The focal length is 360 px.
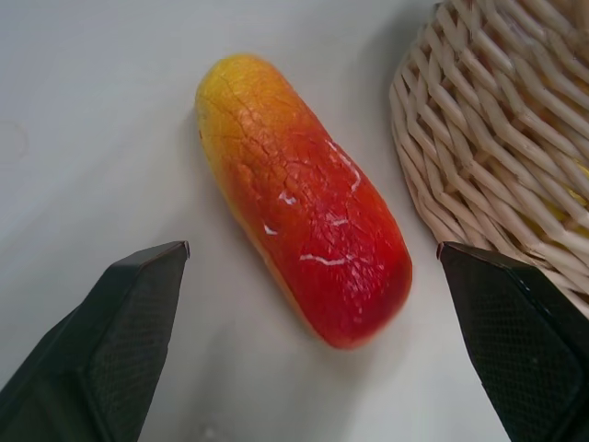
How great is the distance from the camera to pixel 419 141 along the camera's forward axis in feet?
0.514

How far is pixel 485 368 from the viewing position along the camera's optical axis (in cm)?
7.9

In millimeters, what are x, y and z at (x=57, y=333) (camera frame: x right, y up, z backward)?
(-38, -19, -59)

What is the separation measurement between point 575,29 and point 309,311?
4.21 inches

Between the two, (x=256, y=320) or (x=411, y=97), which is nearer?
(x=256, y=320)

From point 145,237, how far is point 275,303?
0.054m

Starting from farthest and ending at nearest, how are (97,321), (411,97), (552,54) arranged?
(411,97)
(552,54)
(97,321)

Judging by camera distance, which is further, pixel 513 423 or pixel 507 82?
pixel 507 82

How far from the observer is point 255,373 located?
12.5 centimetres

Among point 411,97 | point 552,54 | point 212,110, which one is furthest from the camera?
point 411,97

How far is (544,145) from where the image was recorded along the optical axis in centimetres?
11.1

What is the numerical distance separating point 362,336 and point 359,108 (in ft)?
0.408

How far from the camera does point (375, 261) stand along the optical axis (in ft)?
0.370

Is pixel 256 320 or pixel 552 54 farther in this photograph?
pixel 256 320

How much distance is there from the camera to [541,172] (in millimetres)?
115

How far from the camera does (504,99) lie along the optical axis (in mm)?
117

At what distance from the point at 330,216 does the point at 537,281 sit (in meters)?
0.058

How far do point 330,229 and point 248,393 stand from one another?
0.205 feet

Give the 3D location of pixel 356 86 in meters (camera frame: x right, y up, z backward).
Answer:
(0.037, 0.073, -0.198)

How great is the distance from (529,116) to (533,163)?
1.5 cm

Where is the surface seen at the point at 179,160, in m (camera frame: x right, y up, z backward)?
(-0.046, 0.025, -0.153)

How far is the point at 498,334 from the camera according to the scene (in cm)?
7.5

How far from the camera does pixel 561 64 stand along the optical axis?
99 millimetres
